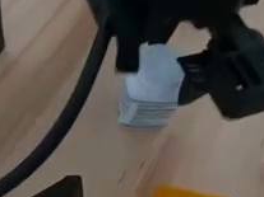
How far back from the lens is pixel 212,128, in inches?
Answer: 16 in
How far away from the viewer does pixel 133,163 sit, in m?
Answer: 0.37 m
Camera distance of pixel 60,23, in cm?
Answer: 43 cm
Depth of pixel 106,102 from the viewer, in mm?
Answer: 398 mm
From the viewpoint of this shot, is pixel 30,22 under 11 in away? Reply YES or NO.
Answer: NO
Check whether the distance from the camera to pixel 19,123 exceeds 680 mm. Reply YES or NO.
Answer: NO
